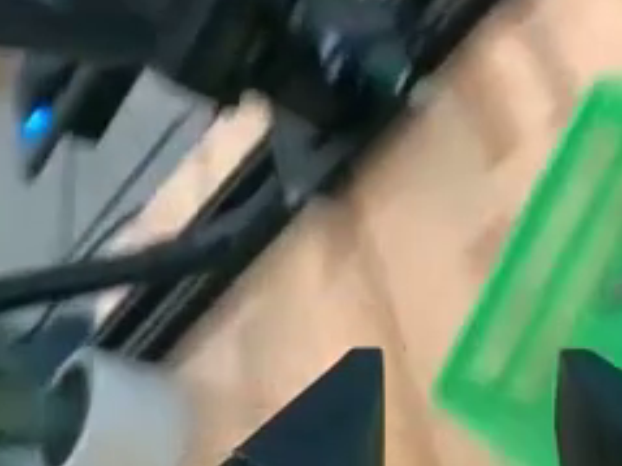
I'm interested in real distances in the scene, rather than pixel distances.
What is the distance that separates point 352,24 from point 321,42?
0.02 m

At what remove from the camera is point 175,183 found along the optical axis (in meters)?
0.78

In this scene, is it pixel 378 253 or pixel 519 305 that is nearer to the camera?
pixel 519 305

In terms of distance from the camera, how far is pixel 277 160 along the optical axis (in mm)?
583

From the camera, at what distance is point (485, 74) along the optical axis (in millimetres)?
486

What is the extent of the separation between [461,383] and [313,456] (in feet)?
0.93

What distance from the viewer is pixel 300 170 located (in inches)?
22.19

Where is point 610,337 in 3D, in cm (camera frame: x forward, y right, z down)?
(35.3, 12.9, 4.5)

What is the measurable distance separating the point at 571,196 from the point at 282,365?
257 mm

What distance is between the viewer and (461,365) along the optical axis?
0.35 metres

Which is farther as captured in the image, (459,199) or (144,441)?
(144,441)

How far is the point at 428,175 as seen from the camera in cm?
49.5

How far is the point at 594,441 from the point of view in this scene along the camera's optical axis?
88 mm

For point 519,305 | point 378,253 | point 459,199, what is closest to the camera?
point 519,305

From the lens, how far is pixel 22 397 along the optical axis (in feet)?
1.84

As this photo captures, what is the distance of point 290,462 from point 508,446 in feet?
0.85

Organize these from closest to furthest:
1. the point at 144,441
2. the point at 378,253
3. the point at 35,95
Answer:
the point at 378,253, the point at 144,441, the point at 35,95

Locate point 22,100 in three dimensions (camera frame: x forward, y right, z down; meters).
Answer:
(0.986, -0.320, -0.149)

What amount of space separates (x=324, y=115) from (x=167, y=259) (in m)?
0.15

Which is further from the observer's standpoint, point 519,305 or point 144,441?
point 144,441

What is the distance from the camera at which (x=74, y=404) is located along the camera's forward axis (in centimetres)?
60.4

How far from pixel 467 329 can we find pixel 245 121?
0.40 m

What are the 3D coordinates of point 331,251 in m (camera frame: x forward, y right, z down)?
(0.547, 0.015, 0.012)
